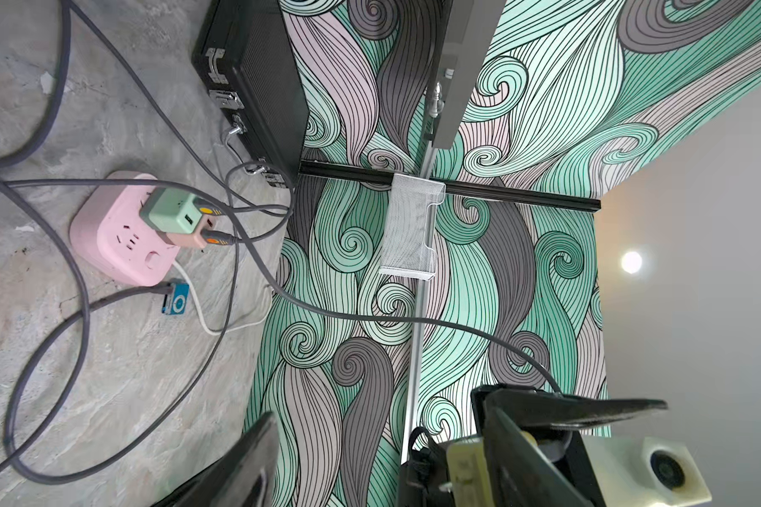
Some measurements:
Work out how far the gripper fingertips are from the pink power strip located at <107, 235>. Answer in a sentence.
Measured at the fingertips, my distance to the pink power strip located at <107, 235> is 31.4 centimetres.
